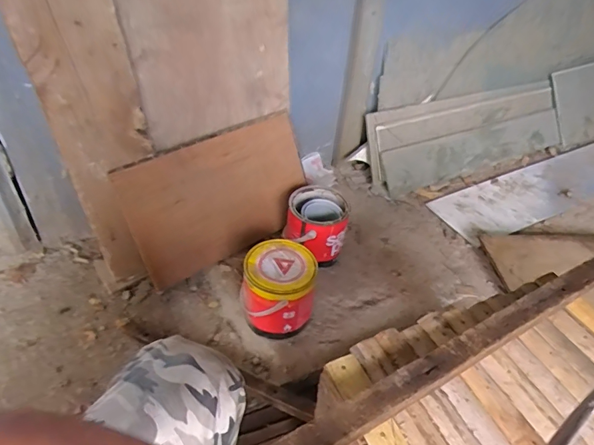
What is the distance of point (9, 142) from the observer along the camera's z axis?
36.83 inches

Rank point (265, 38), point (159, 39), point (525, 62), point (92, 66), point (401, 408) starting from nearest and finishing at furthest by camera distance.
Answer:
point (401, 408) → point (92, 66) → point (159, 39) → point (265, 38) → point (525, 62)

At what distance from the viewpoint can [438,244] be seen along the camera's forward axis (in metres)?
1.230

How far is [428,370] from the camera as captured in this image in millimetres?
459

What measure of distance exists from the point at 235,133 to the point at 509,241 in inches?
32.01

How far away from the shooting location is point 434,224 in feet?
4.281

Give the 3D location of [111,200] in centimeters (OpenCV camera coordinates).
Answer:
(-38.4, -4.5, 93.3)

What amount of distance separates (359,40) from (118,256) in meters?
0.879

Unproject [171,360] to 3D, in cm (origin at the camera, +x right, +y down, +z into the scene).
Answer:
(-12.1, 13.4, 43.1)

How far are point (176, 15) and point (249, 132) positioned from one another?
29.8cm

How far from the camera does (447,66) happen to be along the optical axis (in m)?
1.437

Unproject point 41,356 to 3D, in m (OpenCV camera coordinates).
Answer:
(-0.521, 0.273, 0.923)

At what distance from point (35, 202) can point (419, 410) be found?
3.166 ft

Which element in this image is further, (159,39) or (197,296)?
(197,296)

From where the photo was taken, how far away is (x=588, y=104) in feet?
5.787

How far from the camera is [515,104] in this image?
1.608 m

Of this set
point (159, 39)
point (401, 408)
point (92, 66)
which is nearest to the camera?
point (401, 408)

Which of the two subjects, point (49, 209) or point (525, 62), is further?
point (525, 62)

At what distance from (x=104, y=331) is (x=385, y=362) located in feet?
2.350

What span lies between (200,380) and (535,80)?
178.4cm

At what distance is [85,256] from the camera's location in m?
1.116

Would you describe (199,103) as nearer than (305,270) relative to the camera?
No

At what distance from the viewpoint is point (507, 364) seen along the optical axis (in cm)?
49.8
